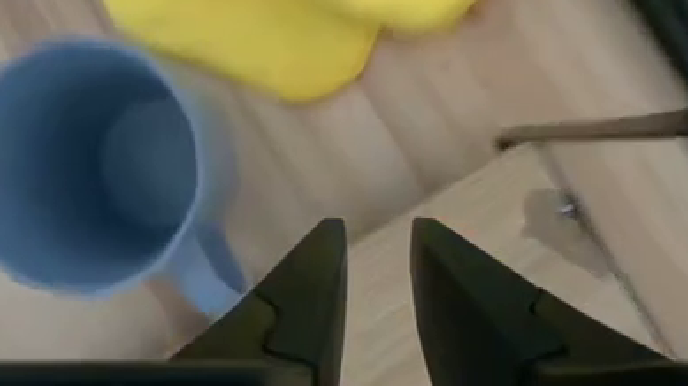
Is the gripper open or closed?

Open

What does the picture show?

A gripper's dark jaws are over a pale wooden surface with a blue mug, something yellow, and a thin brown stick-like object.

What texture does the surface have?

Pale wood grain

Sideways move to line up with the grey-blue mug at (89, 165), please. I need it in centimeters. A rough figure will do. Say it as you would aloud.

left: fourteen centimetres

